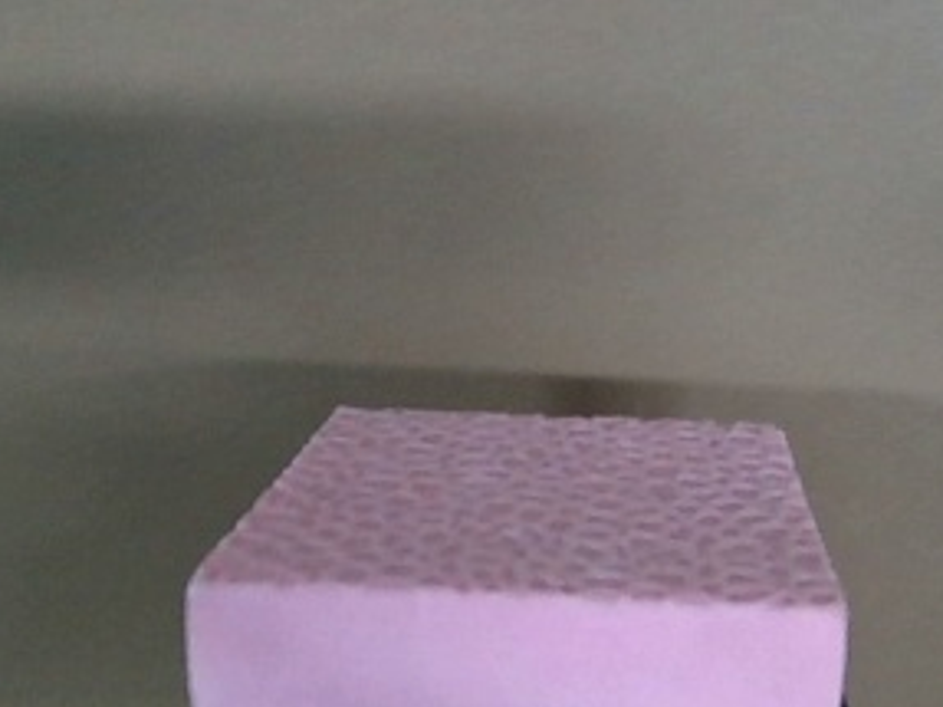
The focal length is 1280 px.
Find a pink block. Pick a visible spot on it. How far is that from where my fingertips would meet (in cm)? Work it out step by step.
Where the fingertips would meet: pixel (541, 676), depth: about 16.4 cm
Pink block: pixel (520, 659), depth: about 11.5 cm
Forward = object depth - fingertip depth = 11.5 - 16.4 = -4.9 cm
Right of the fingertips: about 0.1 cm
Down from the fingertips: about -1.9 cm
Total distance = sqrt(forward^2 + right^2 + down^2) = sqrt((-4.9)^2 + 0.1^2 + (-1.9)^2) = 5.3 cm
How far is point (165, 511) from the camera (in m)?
0.23
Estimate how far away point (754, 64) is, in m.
0.20
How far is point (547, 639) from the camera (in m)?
0.12
